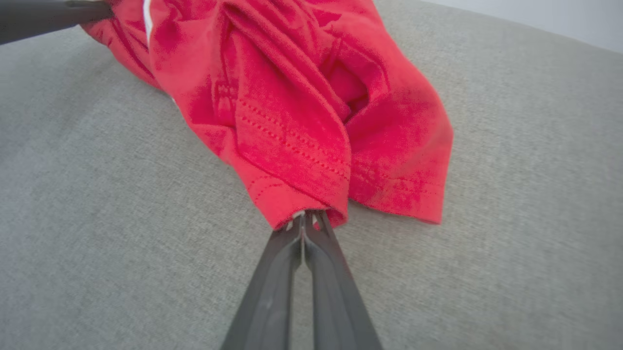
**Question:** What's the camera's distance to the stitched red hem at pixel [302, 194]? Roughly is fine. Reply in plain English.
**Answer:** The stitched red hem at pixel [302, 194] is at a depth of 0.09 m.

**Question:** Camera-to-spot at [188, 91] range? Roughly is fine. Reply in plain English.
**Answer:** The z-distance from the camera to the spot at [188, 91] is 0.11 m.

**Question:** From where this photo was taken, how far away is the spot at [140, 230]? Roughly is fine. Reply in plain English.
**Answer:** Along the camera's viewing axis, the spot at [140, 230] is 0.13 m out.

